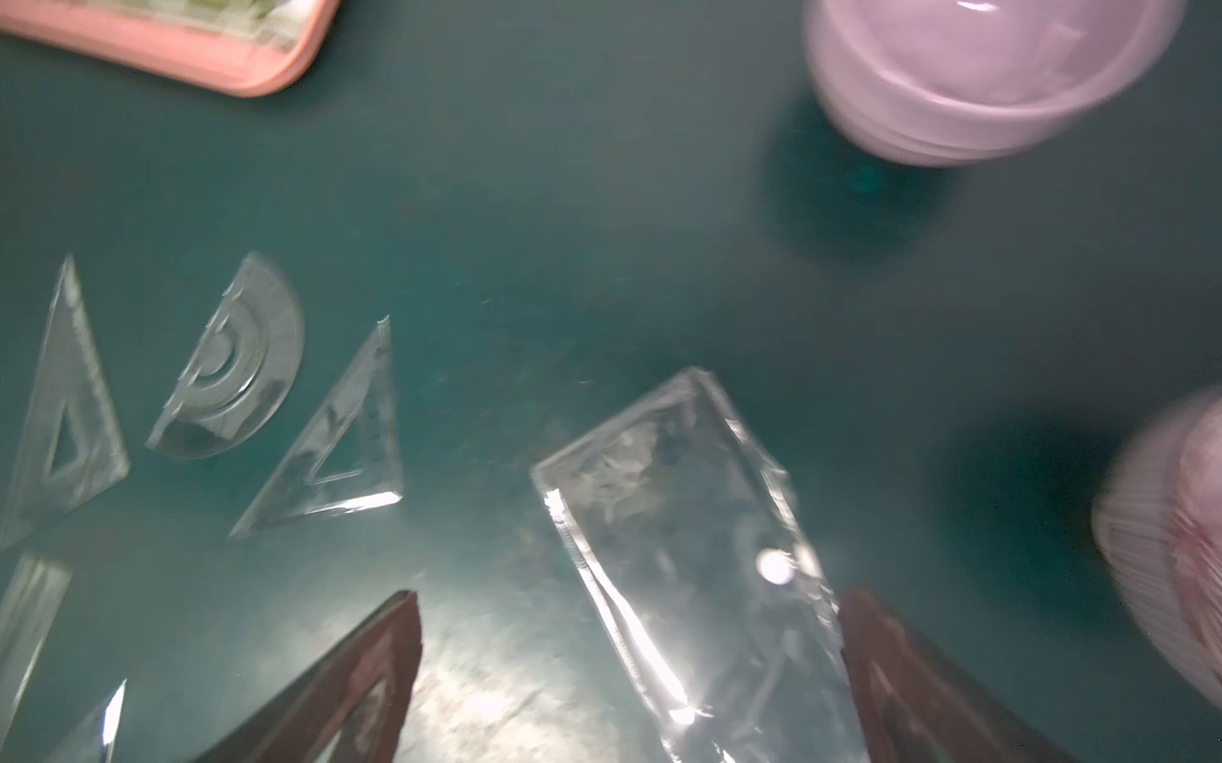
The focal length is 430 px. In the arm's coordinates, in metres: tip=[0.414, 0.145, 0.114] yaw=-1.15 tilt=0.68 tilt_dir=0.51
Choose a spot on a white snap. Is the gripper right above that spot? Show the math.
White snap: pixel (774, 566)
Spot straight below the gripper: (643, 544)
Error right in the picture ≈ 0.057 m
Error up in the picture ≈ -0.008 m
Picture right, in the arm's axes = (cos(yaw), sin(yaw)) = (cos(-1.15), sin(-1.15)) = (0.408, -0.913)
Picture up, in the arm's axes = (-sin(yaw), cos(yaw)) = (0.913, 0.408)
Move = error right × picture right + error up × picture up = 0.057 × (0.408, -0.913) + (-0.008) × (0.913, 0.408) = (0.016, -0.055) m
Target = tip + move = (0.414, 0.145) + (0.016, -0.055) = (0.430, 0.090) m
Length of the move = √(0.016² + (-0.055)²) = 0.057 m
Lined up (within 0.02 m)? 0.057 ≥ 0.02, so no
